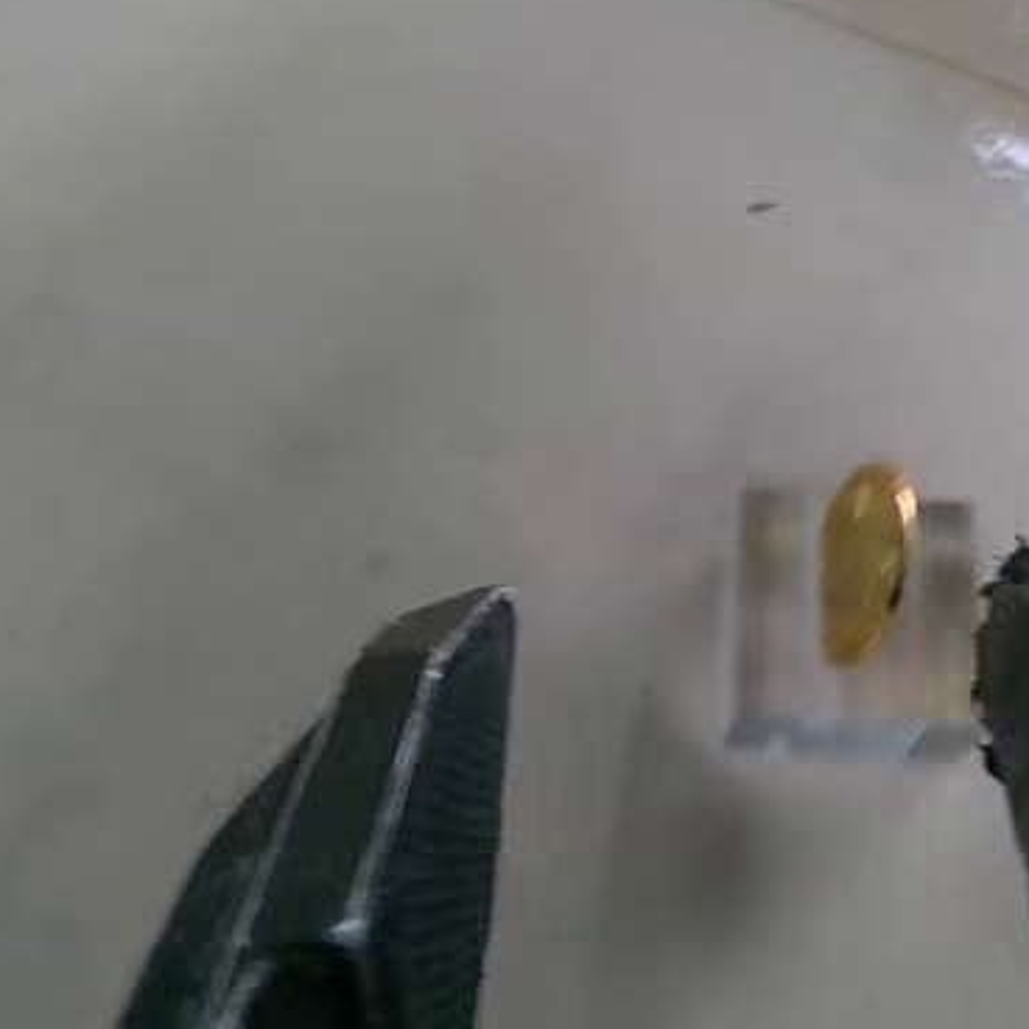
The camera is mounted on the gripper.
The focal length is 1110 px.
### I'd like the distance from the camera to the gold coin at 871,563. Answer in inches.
about 4.6 inches

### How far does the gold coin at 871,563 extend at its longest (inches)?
about 0.8 inches

